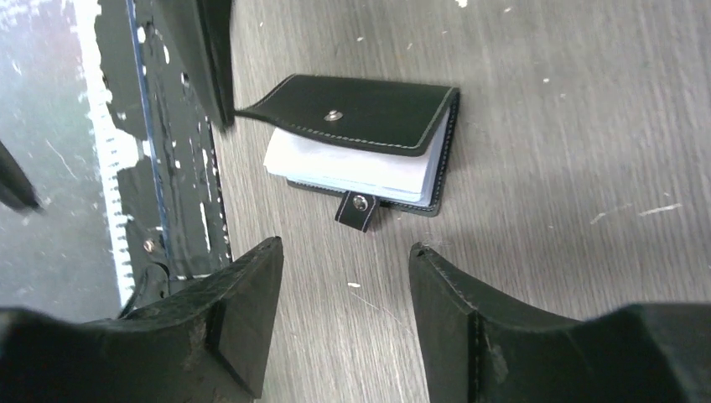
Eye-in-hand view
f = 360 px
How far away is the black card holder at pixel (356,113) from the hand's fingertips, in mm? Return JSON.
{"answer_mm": 68}
